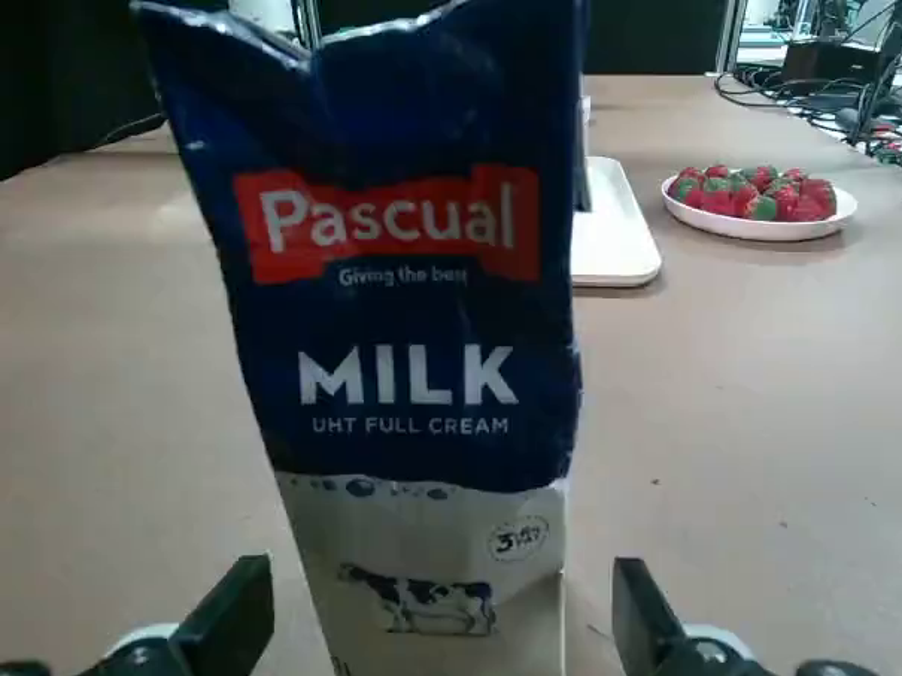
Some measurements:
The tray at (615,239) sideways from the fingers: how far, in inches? Right: 5.2 in
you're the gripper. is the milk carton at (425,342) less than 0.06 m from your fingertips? No
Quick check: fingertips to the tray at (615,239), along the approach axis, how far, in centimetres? Approx. 38.8 cm
